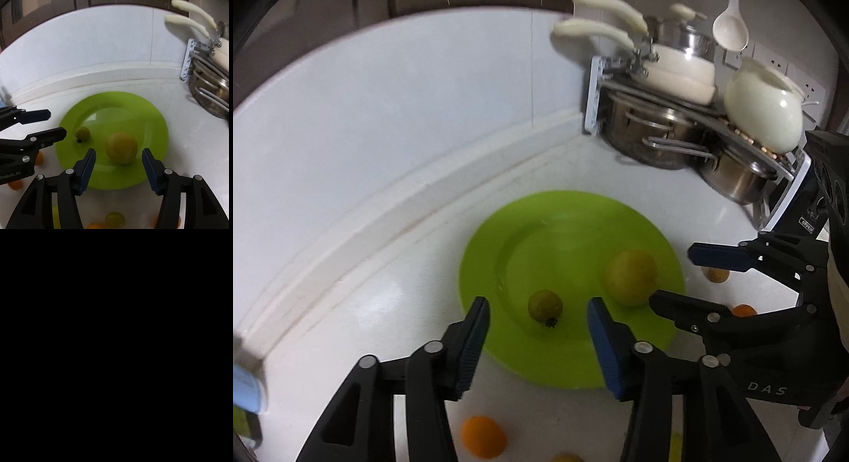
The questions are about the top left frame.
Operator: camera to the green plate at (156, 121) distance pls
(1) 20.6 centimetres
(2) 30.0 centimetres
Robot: 1
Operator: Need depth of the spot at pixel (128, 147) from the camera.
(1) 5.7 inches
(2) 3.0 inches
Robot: 1
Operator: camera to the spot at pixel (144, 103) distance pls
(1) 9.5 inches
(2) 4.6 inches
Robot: 1
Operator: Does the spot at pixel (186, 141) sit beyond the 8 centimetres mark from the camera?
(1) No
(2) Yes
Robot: 2
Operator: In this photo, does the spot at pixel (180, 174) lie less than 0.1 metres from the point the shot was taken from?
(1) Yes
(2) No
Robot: 2
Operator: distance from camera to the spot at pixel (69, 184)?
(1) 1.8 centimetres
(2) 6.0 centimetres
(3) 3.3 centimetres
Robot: 2
